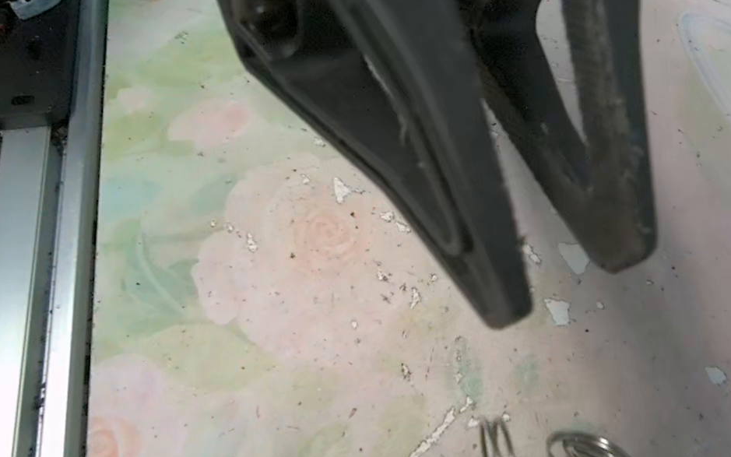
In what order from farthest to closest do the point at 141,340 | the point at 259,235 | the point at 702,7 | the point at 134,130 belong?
the point at 702,7
the point at 134,130
the point at 259,235
the point at 141,340

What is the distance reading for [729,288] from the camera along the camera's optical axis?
0.902ft

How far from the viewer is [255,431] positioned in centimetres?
26.4

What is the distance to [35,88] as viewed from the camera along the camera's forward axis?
34.8 cm

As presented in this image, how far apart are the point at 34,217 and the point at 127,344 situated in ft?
0.28

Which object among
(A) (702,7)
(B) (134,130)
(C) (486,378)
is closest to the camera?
(C) (486,378)

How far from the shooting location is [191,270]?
304 mm

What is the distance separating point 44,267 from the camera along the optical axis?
314mm

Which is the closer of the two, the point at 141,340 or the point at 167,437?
the point at 167,437

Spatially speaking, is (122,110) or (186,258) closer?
(186,258)

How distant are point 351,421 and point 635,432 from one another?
143 mm

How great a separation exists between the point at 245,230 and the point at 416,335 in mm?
108

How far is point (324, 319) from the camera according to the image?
0.28 m

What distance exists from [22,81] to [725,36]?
0.48m

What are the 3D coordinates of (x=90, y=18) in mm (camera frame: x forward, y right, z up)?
(384, -162, 123)

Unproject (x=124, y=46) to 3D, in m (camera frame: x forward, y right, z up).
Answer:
(0.377, -0.141, 0.106)

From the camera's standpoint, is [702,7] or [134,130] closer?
[134,130]

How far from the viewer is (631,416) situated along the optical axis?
24.8 centimetres

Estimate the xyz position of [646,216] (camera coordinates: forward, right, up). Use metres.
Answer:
(0.074, 0.044, 0.002)

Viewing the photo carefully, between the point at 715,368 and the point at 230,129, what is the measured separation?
310 mm

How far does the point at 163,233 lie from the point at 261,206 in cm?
4.9

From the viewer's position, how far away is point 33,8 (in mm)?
369

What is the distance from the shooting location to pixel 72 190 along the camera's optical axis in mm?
331
